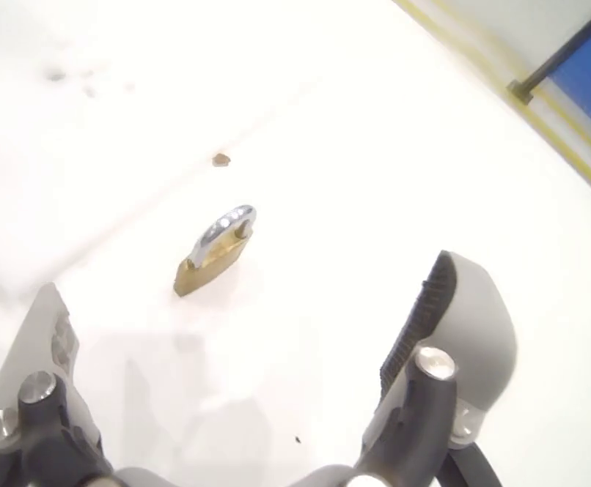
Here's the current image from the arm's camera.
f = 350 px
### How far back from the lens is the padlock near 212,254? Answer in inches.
6.8 inches.

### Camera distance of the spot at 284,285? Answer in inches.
8.5 inches.

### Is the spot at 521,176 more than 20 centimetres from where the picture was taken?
Yes.

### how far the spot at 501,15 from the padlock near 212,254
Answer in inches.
86.3 inches.

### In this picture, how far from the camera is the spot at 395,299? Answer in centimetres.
24.5 centimetres.

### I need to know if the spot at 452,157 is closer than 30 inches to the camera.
Yes.

